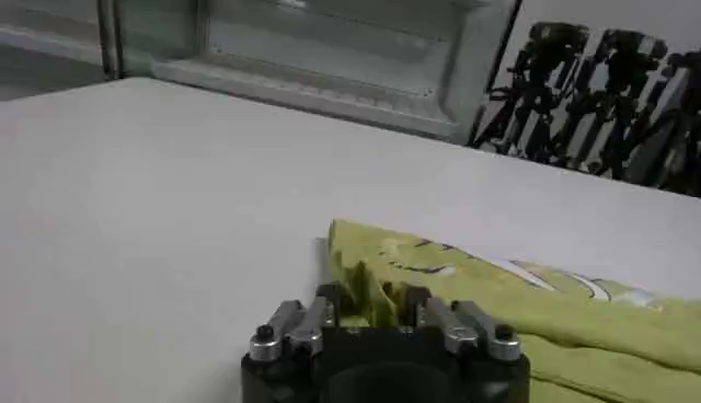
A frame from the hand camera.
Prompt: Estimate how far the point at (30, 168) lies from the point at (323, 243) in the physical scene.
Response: 251 millimeters

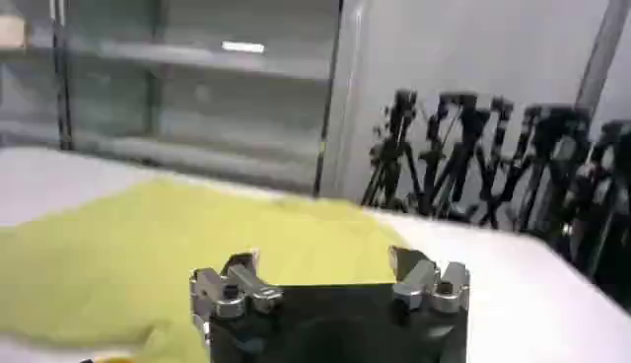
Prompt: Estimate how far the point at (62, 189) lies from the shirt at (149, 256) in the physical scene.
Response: 260 millimeters

